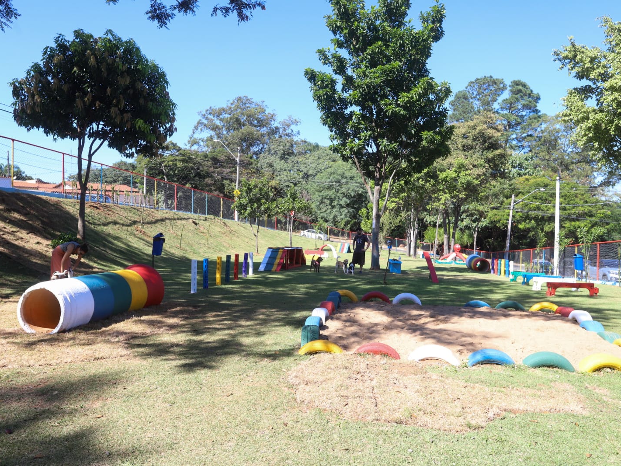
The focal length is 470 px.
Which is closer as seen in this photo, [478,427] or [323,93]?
[478,427]

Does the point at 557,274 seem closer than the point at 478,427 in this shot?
No

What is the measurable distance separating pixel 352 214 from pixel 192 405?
186ft

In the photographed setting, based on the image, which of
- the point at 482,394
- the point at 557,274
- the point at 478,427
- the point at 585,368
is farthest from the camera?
the point at 557,274

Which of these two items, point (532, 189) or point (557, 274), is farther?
point (532, 189)

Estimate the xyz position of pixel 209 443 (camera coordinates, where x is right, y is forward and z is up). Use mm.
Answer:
(-788, 3652, -1637)

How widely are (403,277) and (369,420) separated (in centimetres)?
1550

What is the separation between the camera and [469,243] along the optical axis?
55391 mm

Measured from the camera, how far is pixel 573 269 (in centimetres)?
2475

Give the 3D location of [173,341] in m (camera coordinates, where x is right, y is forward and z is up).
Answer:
(-2.06, 7.06, -1.63)

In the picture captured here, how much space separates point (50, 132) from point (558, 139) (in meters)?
68.2

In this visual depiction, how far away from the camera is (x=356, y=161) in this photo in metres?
21.6

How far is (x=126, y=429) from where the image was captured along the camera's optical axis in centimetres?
388

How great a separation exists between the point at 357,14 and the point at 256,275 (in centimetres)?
1173

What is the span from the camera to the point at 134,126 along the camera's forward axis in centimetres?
1391

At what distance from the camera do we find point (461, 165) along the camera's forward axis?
38929 mm

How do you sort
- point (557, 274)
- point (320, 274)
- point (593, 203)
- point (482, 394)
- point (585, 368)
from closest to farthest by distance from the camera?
point (482, 394) → point (585, 368) → point (320, 274) → point (557, 274) → point (593, 203)

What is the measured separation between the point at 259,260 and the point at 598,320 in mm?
18574

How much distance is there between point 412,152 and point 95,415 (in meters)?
18.6

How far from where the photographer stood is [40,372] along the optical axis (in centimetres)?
540

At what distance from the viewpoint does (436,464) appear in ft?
11.2

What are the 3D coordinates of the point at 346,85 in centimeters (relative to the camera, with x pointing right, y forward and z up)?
(153, 2024, 631)

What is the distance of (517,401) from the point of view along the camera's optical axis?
183 inches
